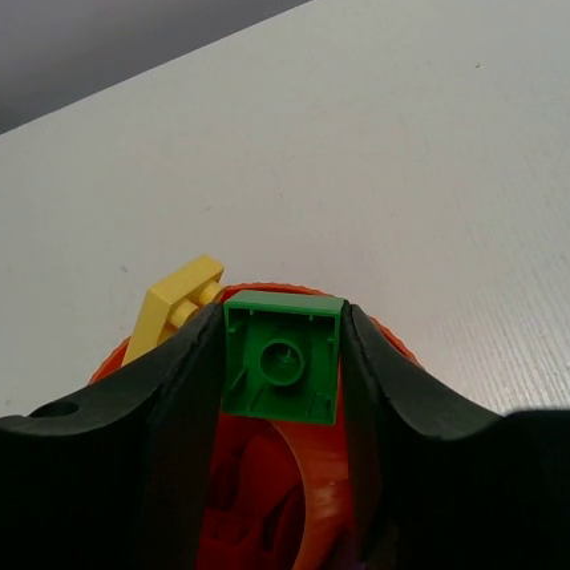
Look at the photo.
Suppose I rotate this shot 90° counterclockwise to make it portrait. Will the green lego at pixel (283, 336) sit higher or lower in the frame than the yellow brick at pixel (174, 298)? Answer: higher
Which way would a fan aimed from the yellow brick at pixel (174, 298) at the green lego at pixel (283, 336) push the air, left or right as seen by the camera? Answer: right
